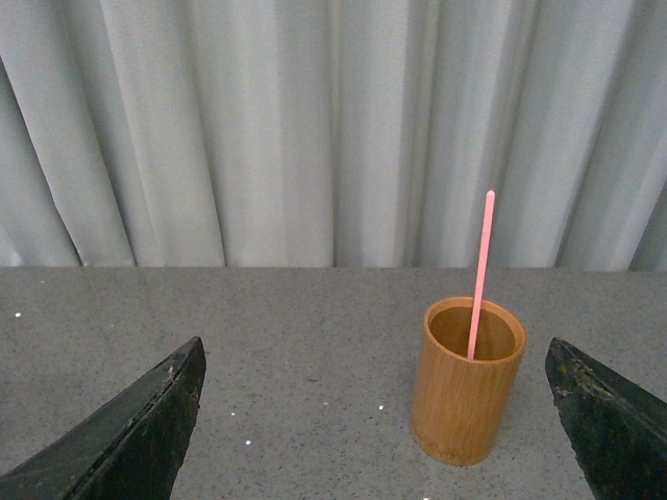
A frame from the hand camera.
[request] What's the camera depth reading for pixel (503, 363)?
[reply] Around 306 mm
[request] Depth of pixel (533, 270) from the viewer?
[reply] Around 644 mm
[request] Give me the depth of pixel (471, 431).
[reply] Around 346 mm
[request] What's the z-distance of pixel (417, 421) from the camera?
[reply] Around 381 mm
[request] Tell me how far into the scene pixel (411, 34) sits, measured from the camera.
[reply] Around 487 mm
[request] Give me the direct distance from pixel (533, 270) to pixel (417, 421).
[reply] Around 375 mm
